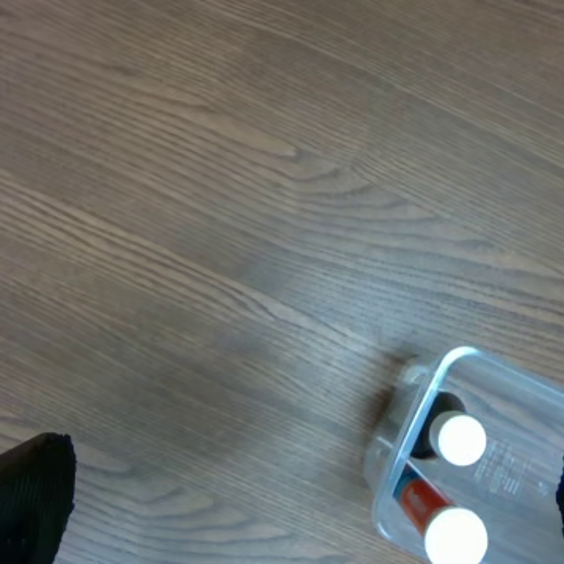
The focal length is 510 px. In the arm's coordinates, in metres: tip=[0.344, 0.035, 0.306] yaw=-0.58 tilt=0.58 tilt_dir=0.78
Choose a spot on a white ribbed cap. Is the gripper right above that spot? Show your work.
White ribbed cap: pixel (458, 531)
Going straight down, the gripper lands at: (260, 367)
Gap right in the picture ≈ 0.103 m
Gap up in the picture ≈ -0.080 m
Picture right, in the arm's axes = (cos(yaw), sin(yaw)) = (cos(-0.58), sin(-0.58)) = (0.836, -0.548)
Picture up, in the arm's axes = (-sin(yaw), cos(yaw)) = (0.548, 0.836)
Move = gap right * picture right + gap up * picture up = 0.103 * (0.836, -0.548) + (-0.080) * (0.548, 0.836) = (0.042, -0.123) m
Goal = tip + move = (0.344, 0.035) + (0.042, -0.123) = (0.386, -0.088) m
Distance to move = sqrt(0.042^2 + (-0.123)^2) = 0.130 m
Lined up (within 0.02 m)? 0.130 >= 0.02, so no
